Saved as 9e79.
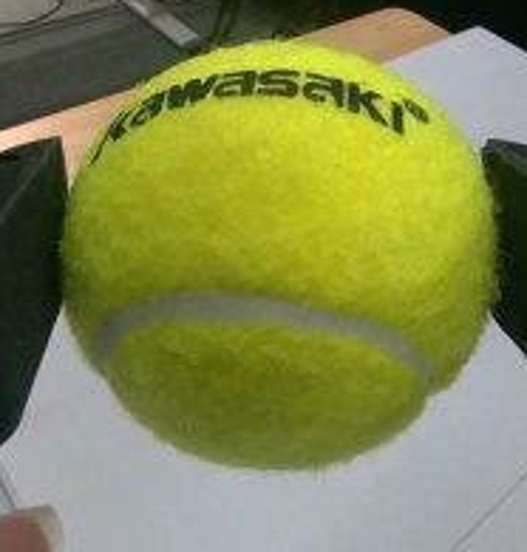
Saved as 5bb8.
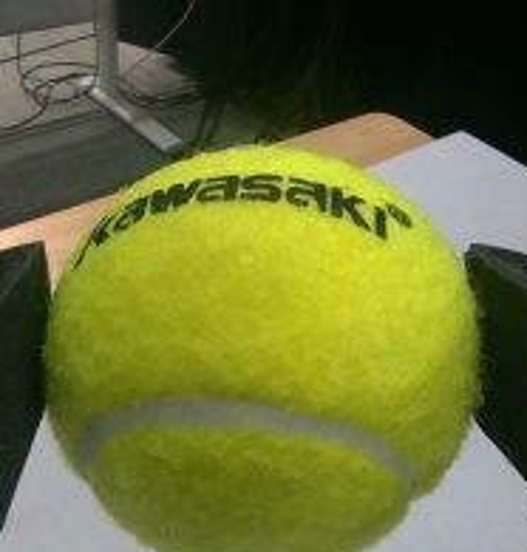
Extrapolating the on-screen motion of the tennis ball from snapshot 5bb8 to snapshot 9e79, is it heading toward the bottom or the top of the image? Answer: the top
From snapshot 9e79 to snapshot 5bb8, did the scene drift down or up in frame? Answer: down
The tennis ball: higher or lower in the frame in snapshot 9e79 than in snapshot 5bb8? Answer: higher
